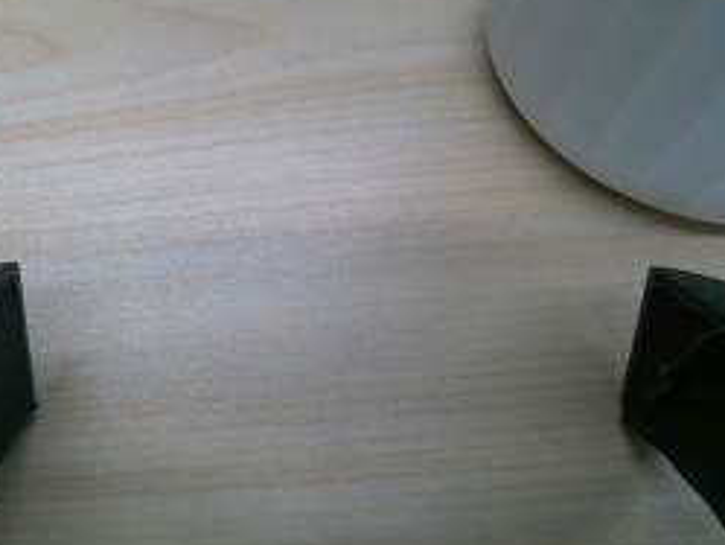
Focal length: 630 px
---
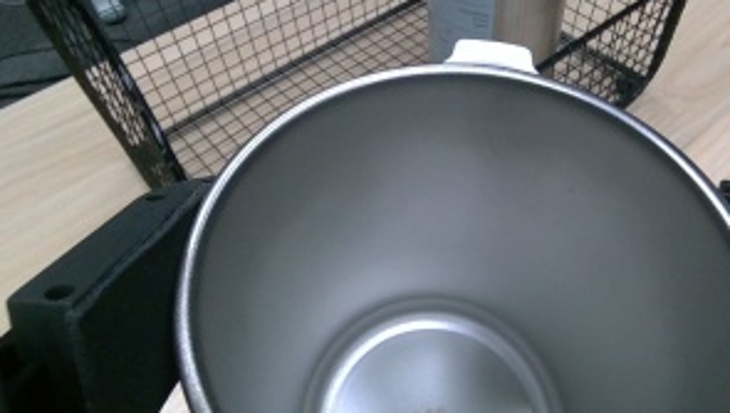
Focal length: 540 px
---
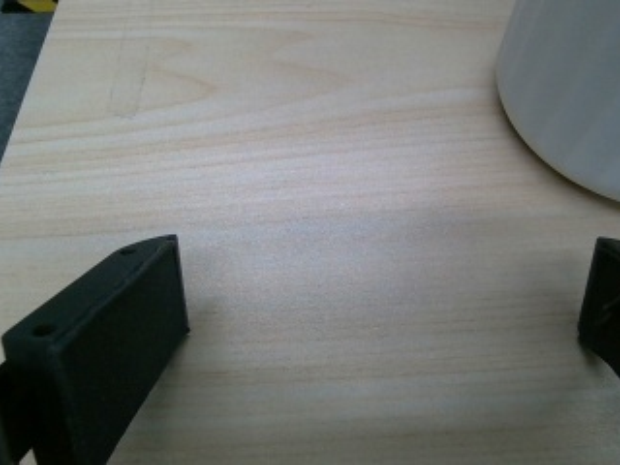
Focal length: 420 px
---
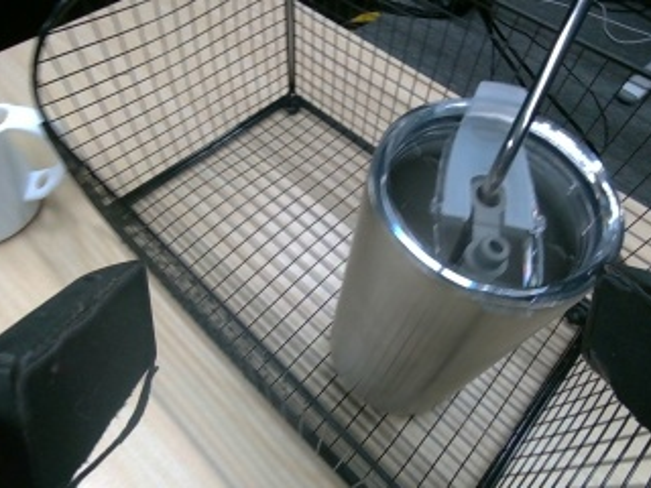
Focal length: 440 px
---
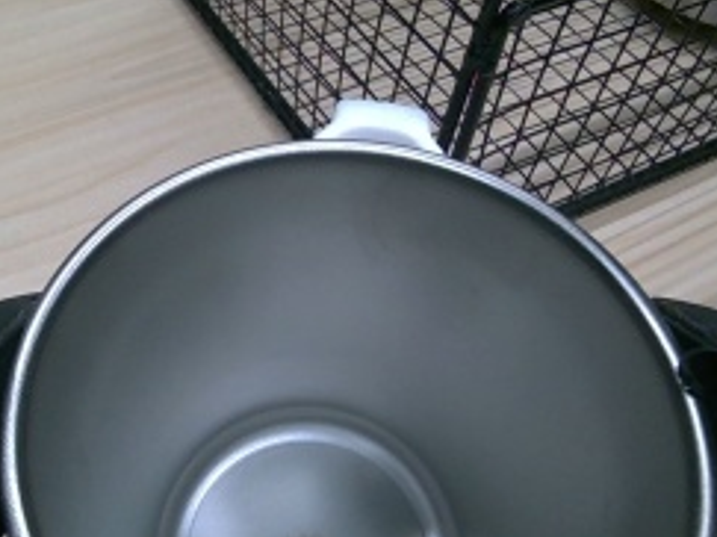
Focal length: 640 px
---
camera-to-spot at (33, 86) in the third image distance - 14.2 centimeters
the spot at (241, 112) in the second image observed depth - 40.7 centimeters
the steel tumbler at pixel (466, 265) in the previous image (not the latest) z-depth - 13.6 centimeters
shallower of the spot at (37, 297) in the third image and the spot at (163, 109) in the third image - the spot at (37, 297) in the third image
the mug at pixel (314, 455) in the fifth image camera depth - 11.6 centimeters
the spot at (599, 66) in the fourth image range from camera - 148.6 centimeters
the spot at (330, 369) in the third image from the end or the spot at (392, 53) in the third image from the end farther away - the spot at (392, 53) in the third image from the end
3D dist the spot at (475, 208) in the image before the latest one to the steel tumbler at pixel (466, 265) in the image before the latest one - 2.3 centimeters
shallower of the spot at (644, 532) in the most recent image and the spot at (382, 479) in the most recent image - the spot at (644, 532) in the most recent image
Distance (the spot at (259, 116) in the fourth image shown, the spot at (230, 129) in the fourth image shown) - 2.9 centimeters
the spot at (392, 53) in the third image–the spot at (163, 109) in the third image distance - 7.5 centimeters
